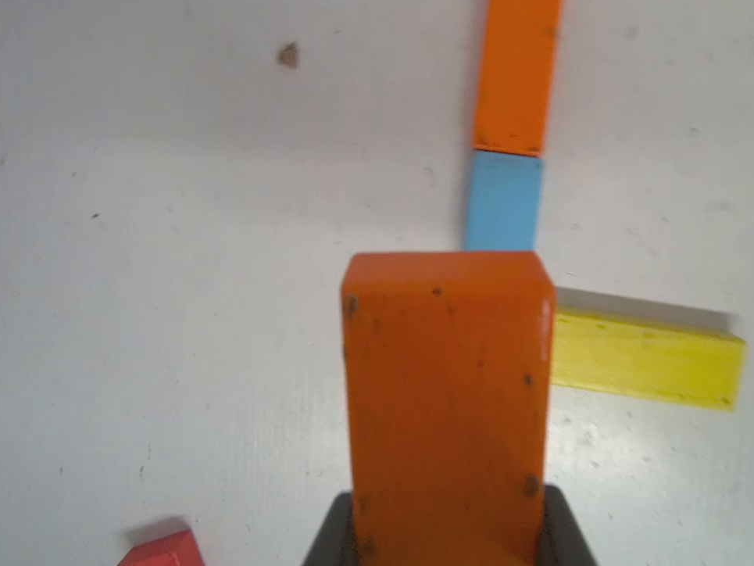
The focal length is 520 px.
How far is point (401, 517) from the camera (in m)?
0.07
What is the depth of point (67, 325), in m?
0.23
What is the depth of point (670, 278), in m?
0.22
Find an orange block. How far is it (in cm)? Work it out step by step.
Pixel: (445, 317)
Edges: (351, 449), (544, 449)
Size in the image = 544 - 351 = 193 px
True size ≈ 2.5 cm
Distance = focal length · true size / size in the image = 520 · 2.5 / 193 = 6.7 cm
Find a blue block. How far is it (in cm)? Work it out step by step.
Pixel: (508, 176)
Edges: (469, 199), (538, 207)
Size in the image = √((538 - 469)² + (207 - 199)²) = 69 px
True size ≈ 2.7 cm
Distance = focal length · true size / size in the image = 520 · 2.7 / 69 = 20.3 cm
